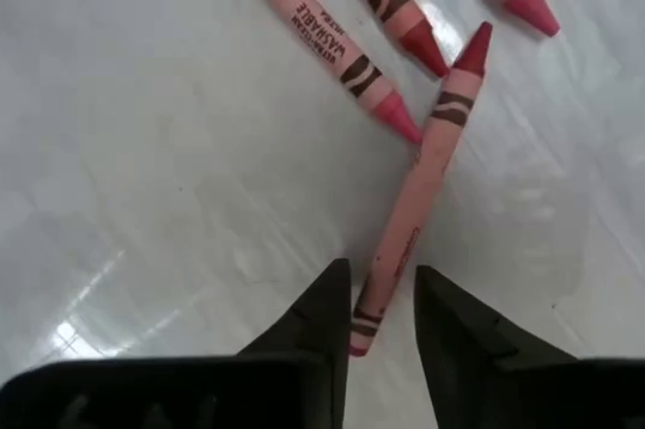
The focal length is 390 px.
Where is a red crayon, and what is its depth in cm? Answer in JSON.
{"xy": [328, 37], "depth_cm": 10.0}
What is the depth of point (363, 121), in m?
0.11
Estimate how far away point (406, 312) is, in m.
0.12
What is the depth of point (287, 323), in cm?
6.8
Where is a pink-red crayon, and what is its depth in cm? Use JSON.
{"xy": [448, 120], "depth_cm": 10.0}
